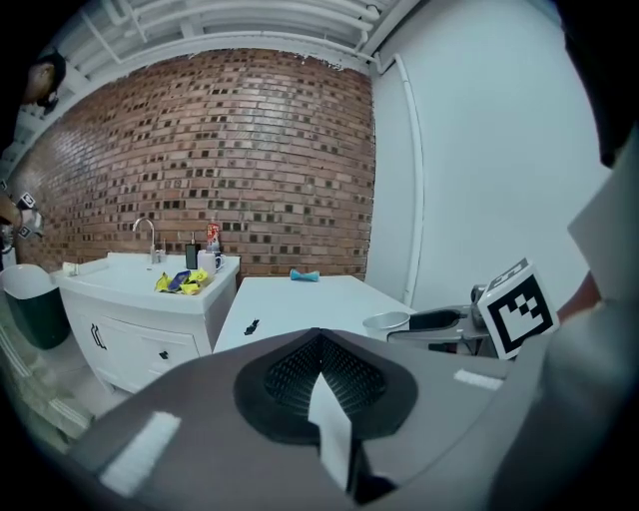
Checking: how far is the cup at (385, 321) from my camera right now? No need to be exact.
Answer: The range from the camera to the cup at (385, 321) is 9 inches.
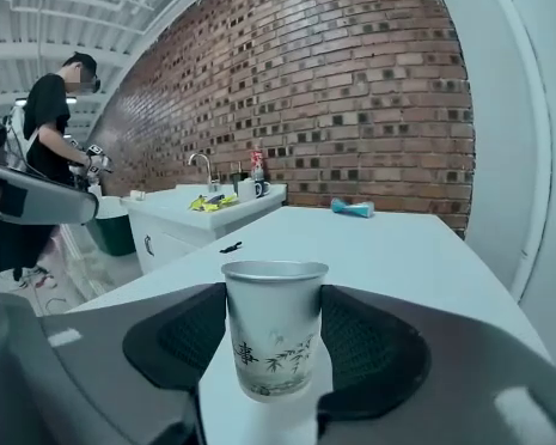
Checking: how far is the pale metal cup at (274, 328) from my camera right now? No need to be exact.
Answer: The range from the camera to the pale metal cup at (274, 328) is 3 inches.
